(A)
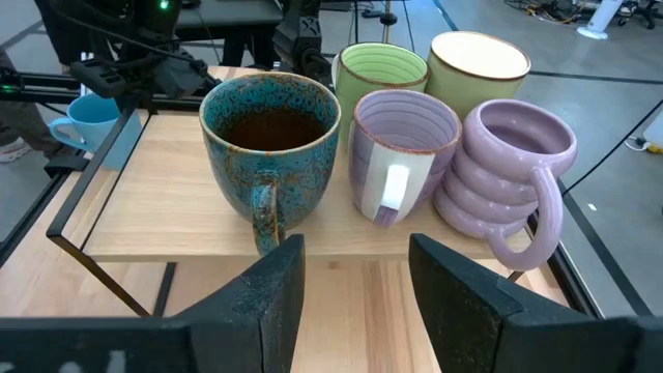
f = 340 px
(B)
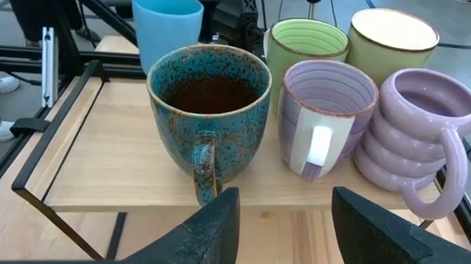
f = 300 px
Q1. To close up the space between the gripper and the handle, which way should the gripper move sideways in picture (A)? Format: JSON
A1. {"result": "right"}

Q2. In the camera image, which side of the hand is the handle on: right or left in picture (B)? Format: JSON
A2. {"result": "right"}

